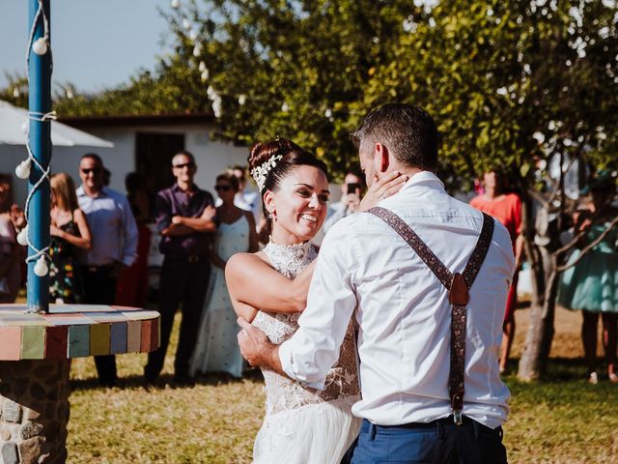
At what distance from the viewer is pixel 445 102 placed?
27.5ft

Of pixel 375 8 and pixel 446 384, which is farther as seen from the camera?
pixel 375 8

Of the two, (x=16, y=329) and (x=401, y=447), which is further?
(x=16, y=329)

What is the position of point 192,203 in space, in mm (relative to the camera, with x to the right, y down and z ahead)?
(-1112, -272, 8906)

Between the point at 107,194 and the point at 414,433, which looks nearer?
the point at 414,433

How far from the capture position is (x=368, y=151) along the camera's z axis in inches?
107

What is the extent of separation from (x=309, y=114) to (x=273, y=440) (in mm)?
10106

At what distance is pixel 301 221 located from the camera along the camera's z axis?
3.49 m

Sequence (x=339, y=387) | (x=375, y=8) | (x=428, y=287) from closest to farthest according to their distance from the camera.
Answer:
(x=428, y=287) < (x=339, y=387) < (x=375, y=8)

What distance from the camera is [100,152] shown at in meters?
18.8

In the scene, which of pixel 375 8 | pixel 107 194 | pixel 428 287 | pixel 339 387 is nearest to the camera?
pixel 428 287

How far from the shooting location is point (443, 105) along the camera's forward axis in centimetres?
846

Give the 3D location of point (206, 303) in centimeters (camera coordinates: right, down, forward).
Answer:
(-103, 71, 937)

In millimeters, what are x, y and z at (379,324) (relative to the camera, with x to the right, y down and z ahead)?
(195, 253, 2557)

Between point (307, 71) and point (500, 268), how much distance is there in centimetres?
1404

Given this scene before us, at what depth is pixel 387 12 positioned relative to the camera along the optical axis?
13.0 meters

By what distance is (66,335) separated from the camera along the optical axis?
143 inches

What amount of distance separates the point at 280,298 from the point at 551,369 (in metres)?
6.97

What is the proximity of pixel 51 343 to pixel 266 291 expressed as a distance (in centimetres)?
97

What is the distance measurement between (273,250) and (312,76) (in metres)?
13.0

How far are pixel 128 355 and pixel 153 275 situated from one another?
480 cm

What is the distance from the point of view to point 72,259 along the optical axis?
8516 mm

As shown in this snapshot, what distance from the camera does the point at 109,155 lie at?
18.7 m
